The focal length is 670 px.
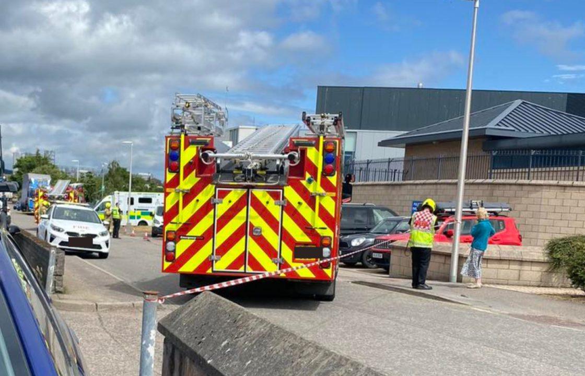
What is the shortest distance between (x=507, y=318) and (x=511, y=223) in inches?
306

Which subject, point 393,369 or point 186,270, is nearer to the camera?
point 393,369

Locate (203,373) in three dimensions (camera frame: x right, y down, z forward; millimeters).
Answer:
(-432, 898, 3258)

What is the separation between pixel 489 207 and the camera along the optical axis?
1911 cm

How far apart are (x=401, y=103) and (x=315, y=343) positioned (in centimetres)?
4962

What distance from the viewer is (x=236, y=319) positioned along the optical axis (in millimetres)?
3408

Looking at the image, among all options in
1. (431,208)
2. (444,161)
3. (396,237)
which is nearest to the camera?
(431,208)

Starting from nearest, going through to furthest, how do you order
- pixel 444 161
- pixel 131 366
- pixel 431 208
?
pixel 131 366 → pixel 431 208 → pixel 444 161

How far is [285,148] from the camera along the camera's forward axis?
400 inches

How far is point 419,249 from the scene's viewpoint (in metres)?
12.8

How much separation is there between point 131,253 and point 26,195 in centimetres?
4968

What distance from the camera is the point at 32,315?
191cm

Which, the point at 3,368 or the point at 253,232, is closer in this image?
the point at 3,368

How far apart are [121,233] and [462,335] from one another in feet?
109

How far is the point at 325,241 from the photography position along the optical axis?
32.0ft

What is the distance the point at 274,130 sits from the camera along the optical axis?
11.6 m

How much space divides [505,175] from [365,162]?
8699mm

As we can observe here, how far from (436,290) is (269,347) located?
35.0 ft

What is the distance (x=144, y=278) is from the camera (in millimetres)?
14164

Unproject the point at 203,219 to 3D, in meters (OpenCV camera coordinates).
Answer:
(-1.32, 0.46, 9.97)

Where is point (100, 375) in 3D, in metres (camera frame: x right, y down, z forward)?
(-1.75, 1.71, 6.12)

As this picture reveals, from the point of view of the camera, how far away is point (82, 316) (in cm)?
890

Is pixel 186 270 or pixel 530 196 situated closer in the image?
pixel 186 270
